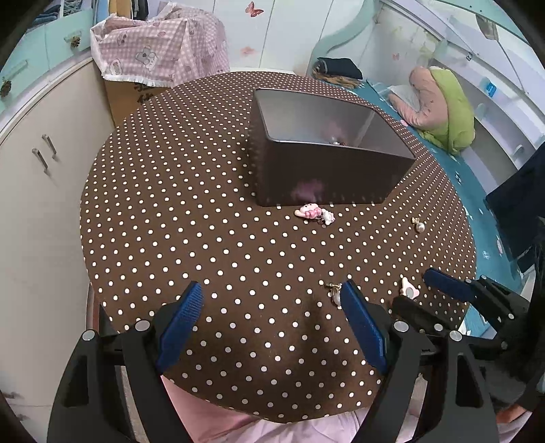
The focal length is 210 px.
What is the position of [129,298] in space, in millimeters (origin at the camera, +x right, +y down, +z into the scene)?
(-105, 51, 122)

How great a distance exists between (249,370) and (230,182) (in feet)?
0.52

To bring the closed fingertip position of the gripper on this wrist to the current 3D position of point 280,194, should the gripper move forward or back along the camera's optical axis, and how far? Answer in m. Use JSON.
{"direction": "forward", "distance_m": 0.042}

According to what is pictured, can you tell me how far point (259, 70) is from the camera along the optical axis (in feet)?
4.12

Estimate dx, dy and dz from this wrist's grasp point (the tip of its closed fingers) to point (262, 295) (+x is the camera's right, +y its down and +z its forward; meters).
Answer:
(-0.007, 0.012, 0.013)

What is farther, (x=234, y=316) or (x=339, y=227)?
(x=339, y=227)

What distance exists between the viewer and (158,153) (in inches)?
7.83

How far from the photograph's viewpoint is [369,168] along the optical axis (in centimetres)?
16.0

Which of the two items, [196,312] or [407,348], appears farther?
[196,312]

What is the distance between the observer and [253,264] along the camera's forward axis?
154mm

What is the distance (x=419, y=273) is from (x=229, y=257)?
0.18 meters

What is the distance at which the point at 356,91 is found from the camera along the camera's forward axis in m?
1.23

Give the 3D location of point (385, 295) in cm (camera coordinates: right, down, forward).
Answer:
(9.6, 5.8, 15.7)

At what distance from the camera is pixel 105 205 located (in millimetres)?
155

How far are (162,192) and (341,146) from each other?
157 millimetres

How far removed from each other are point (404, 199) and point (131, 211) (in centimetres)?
30.1

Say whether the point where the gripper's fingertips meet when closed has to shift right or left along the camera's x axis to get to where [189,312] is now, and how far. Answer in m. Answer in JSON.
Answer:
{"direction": "left", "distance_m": 0.041}

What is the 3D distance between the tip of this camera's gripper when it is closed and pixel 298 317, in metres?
0.03

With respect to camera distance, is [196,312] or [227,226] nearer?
[196,312]

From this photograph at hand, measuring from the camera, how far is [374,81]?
137.7 cm

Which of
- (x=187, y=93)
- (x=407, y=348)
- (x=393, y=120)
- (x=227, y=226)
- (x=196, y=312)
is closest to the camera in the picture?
(x=407, y=348)

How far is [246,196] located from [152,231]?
88mm

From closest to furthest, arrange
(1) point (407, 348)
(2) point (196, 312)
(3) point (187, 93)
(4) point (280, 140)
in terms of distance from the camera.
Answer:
(1) point (407, 348) → (2) point (196, 312) → (4) point (280, 140) → (3) point (187, 93)

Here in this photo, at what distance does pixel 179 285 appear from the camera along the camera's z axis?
0.14 m

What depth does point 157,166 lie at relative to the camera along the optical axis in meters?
0.19

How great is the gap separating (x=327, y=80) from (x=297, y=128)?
1.40 metres

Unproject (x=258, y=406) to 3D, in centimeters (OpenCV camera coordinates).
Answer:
(-1.0, 11.6, 10.1)
